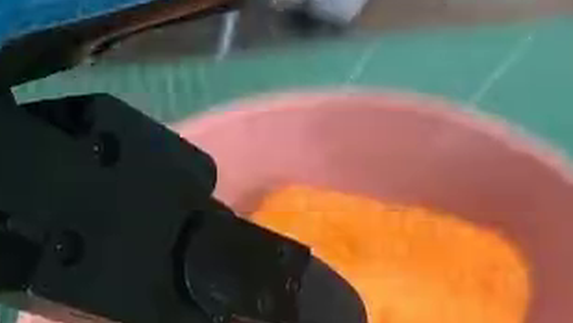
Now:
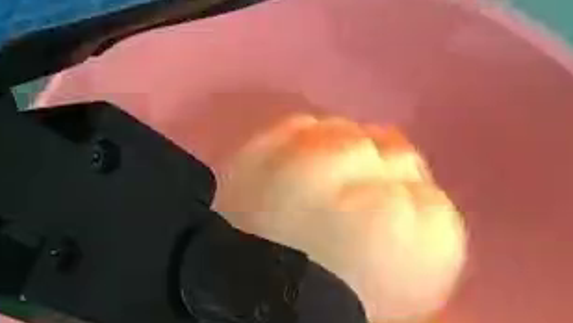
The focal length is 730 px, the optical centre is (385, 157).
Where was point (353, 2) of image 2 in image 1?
[330, 123]
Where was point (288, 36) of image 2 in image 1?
[274, 161]
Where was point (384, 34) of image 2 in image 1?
[362, 148]
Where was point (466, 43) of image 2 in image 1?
[438, 146]
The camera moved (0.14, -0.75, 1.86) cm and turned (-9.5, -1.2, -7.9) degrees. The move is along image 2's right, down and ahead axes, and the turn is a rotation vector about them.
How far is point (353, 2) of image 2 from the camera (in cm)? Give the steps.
In image 1: (330, 123)
Lens distortion: small
Without the rotation = (330, 123) rotated by (9.5, 1.2, 7.9) degrees = (358, -6)
Shift in y = -6 − 2 = -8 px, too small to triangulate
Depth by eye ≈ 27.5 cm
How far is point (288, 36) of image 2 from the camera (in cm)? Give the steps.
In image 1: (274, 161)
Lens distortion: small
Without the rotation = (274, 161) rotated by (9.5, 1.2, 7.9) degrees = (297, 25)
Shift in y = 25 − 36 = -11 px
Pixels from centre = 25 − 157 = -132 px
Depth = (focal length × move down − pixels from centre × move ahead) ÷ shift = (730 × (-0.75) − (-132) × 1.86) ÷ (-11) = (-547.5 − (-245.52)) ÷ (-11) = -301.98 ÷ (-11) = 27.5 cm
